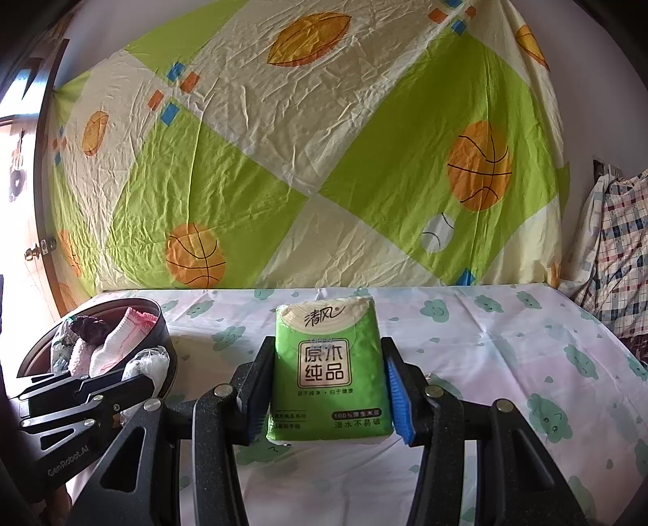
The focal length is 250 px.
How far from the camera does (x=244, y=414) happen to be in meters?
0.07

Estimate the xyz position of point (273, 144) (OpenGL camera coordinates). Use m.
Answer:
(-0.084, 0.214, -0.349)

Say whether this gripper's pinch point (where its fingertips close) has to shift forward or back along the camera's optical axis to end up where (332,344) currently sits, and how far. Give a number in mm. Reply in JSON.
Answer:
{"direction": "back", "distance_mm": 25}

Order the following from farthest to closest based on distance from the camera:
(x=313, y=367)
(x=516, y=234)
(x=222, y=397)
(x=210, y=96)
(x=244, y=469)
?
(x=516, y=234), (x=210, y=96), (x=244, y=469), (x=313, y=367), (x=222, y=397)

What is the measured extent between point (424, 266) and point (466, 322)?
0.475 feet

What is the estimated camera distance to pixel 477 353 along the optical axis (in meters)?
0.24

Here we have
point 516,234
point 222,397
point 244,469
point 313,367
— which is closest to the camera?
point 222,397

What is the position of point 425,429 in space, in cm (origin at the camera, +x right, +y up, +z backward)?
(3.1, -4.7, -6.3)

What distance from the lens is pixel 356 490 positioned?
124 mm

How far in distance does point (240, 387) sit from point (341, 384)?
0.128ft

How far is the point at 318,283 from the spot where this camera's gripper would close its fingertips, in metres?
0.34

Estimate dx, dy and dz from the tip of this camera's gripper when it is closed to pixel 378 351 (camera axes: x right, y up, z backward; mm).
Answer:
(21, 5, 28)

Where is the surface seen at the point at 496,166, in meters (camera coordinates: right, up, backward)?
(0.297, 0.197, -0.329)

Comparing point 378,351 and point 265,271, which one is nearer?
point 378,351

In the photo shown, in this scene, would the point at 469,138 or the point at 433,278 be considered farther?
the point at 433,278

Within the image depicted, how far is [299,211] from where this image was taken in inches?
15.84

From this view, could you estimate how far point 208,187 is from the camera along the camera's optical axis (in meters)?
0.38

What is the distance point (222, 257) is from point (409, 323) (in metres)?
0.35

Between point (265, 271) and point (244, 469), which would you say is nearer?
point (244, 469)

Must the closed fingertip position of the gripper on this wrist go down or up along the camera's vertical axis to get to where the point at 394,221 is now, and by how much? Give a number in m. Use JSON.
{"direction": "up", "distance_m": 0.134}

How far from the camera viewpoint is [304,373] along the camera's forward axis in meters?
0.10

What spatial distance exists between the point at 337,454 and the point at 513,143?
0.52 m

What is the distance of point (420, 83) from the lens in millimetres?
289

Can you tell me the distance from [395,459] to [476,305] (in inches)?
11.34

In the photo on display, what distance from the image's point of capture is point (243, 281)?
477mm

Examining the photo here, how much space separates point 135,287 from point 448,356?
2.259ft

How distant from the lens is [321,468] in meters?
0.14
